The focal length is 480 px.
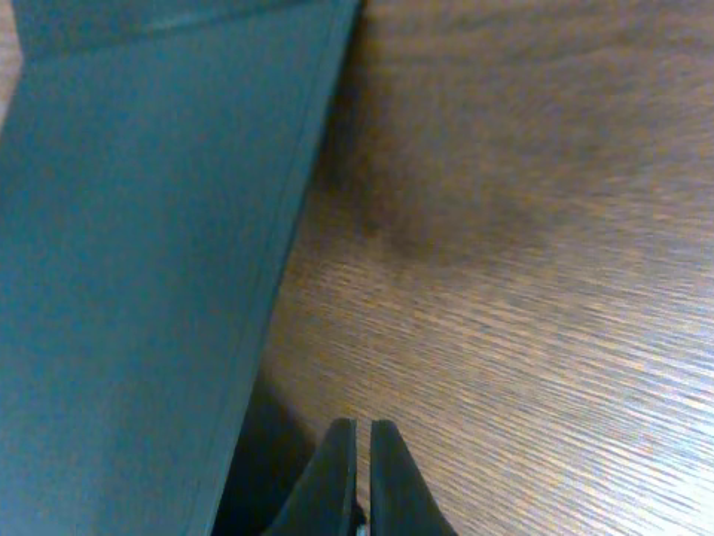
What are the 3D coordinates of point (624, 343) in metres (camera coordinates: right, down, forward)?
(0.060, 0.017, 0.107)

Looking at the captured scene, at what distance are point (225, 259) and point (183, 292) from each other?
0.017 metres

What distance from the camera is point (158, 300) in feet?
0.453

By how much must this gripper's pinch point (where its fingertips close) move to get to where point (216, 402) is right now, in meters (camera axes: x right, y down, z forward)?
(-0.035, -0.002, 0.022)

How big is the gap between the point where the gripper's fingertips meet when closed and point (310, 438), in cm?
9.0

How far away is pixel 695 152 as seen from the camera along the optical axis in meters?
0.091

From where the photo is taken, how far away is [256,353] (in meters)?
0.115

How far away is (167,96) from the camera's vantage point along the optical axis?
6.26 inches

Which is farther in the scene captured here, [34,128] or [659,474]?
[34,128]

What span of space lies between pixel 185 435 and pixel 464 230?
0.285 feet

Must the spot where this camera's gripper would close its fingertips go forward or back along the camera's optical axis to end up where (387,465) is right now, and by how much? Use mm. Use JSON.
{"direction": "back", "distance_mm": 23}

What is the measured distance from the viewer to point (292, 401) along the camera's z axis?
180 mm

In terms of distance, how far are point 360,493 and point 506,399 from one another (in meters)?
0.067

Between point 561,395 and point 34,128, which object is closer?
point 561,395

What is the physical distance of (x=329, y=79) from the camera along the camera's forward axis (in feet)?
0.401

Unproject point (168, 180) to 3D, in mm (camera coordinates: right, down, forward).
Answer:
(-58, -27, 148)

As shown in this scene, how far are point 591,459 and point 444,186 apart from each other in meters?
0.077

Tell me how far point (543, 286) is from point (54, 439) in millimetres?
150

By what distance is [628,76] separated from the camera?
9.5 centimetres

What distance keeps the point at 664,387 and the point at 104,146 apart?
187 millimetres

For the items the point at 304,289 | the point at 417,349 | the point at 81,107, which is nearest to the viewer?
the point at 417,349

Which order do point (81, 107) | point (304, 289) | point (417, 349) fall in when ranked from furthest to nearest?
point (81, 107) > point (304, 289) > point (417, 349)

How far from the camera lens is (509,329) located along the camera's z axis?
12.2 centimetres

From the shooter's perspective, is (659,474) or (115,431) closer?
(659,474)

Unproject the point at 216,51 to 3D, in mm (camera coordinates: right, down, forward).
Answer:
(-44, -67, 150)

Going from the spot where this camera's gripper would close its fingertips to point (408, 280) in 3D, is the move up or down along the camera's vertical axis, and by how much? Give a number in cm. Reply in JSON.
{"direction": "up", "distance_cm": 3.1}

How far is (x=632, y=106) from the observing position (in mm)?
95
